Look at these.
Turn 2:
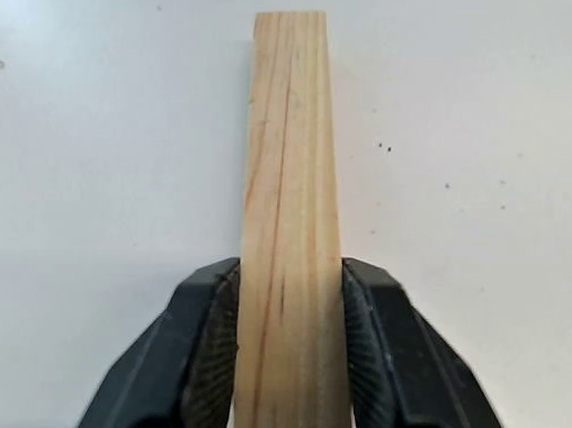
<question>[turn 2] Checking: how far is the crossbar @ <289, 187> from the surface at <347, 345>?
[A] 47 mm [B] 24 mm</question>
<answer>A</answer>
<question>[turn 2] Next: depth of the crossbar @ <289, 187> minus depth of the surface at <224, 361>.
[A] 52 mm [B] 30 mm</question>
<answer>B</answer>
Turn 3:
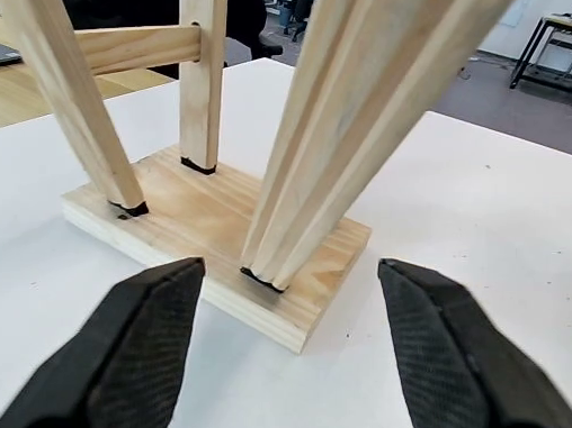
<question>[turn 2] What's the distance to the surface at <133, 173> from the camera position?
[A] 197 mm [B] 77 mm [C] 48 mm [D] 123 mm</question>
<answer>D</answer>
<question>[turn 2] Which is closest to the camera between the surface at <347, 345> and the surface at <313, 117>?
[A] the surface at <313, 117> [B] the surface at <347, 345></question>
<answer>B</answer>
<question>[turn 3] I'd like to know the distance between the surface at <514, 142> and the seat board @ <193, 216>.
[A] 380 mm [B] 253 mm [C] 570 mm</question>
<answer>C</answer>
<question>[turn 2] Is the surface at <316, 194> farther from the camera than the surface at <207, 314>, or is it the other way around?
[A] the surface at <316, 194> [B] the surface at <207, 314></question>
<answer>A</answer>
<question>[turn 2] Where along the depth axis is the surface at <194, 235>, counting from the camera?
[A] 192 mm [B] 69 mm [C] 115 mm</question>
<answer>C</answer>
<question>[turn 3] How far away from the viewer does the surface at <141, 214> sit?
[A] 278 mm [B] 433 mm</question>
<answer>A</answer>
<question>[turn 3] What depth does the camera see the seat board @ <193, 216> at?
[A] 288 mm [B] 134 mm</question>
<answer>A</answer>
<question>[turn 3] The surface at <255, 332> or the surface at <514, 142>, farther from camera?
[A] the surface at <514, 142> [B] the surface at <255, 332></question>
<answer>A</answer>
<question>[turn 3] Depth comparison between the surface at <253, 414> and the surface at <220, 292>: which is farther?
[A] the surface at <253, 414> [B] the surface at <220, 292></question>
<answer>B</answer>
